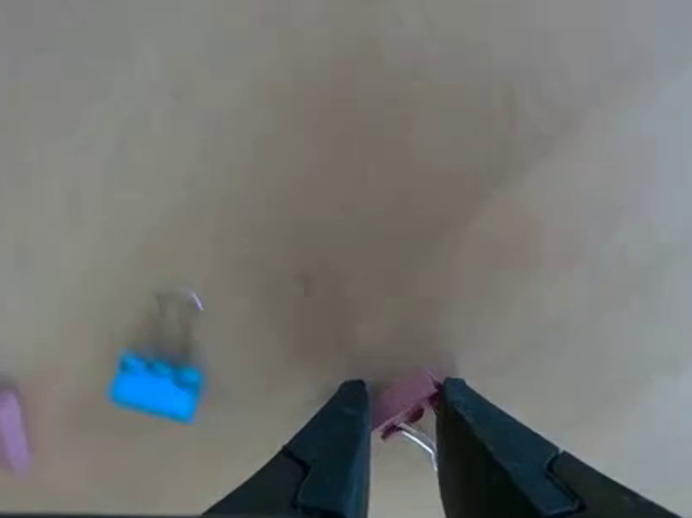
[request] How long do you think the blue clip at x=156, y=387 is?
[reply] 1.7 cm
[request] How wide is the blue clip at x=156, y=387, for grasping purposes?
[reply] 1.1 cm
